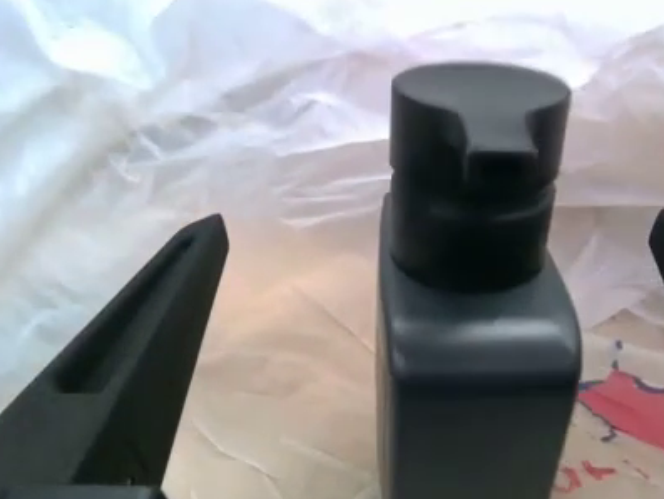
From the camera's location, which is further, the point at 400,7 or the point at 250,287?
the point at 250,287

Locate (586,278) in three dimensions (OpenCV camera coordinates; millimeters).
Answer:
(121, 14, 248)

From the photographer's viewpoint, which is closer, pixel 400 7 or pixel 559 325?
pixel 559 325

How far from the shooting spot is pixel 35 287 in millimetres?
135

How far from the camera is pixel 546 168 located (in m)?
0.087

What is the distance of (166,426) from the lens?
0.094 meters

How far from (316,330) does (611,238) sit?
144 mm

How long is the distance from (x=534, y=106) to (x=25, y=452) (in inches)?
3.34

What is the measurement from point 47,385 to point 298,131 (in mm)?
119

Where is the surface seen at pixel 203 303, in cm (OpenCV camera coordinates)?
(-2.5, 1.1, 11.2)

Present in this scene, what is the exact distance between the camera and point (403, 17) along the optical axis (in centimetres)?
15.1

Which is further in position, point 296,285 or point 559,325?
point 296,285

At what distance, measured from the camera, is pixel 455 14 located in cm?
14.8

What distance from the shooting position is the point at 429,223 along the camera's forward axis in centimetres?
9.6

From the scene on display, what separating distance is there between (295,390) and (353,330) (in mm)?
38

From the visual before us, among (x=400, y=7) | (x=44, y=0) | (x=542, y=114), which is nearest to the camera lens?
(x=542, y=114)

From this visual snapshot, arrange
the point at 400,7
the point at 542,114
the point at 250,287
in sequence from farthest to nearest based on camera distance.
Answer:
the point at 250,287
the point at 400,7
the point at 542,114

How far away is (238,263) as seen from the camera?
229mm

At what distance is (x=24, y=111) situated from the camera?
12.1 centimetres

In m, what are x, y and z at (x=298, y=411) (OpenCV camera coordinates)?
(-0.012, 0.061, 0.211)

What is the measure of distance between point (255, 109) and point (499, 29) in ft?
0.242

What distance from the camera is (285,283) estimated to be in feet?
0.813

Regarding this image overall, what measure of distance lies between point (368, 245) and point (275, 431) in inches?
3.68
